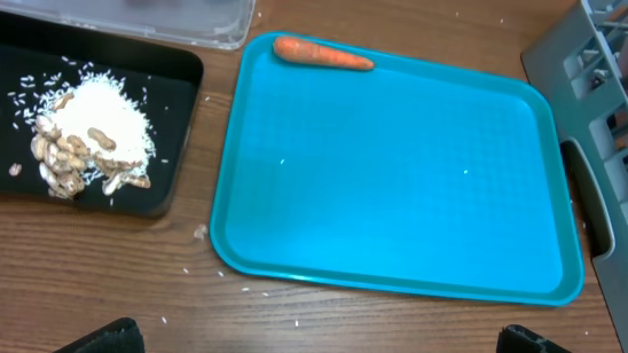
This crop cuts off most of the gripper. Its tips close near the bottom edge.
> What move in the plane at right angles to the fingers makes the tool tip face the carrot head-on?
left by 2.7 centimetres and up by 4.5 centimetres
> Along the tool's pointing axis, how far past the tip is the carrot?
40.5 centimetres
